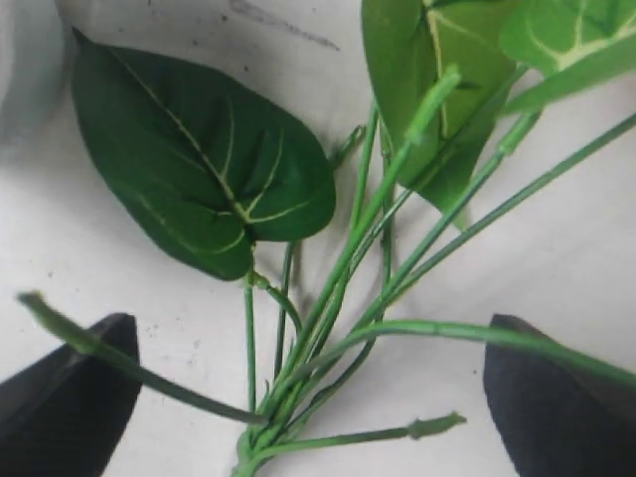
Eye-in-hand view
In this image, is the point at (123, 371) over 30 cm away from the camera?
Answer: No.
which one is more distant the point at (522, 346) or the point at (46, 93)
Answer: point at (46, 93)
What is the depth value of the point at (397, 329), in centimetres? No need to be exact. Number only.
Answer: 21
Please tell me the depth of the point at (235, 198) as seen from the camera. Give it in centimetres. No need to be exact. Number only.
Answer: 18
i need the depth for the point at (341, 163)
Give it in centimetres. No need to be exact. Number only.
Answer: 20
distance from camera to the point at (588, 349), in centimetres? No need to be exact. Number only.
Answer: 22
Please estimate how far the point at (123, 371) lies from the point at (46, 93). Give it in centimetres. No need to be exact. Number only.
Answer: 12
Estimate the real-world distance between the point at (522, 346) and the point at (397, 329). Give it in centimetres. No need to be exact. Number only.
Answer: 11
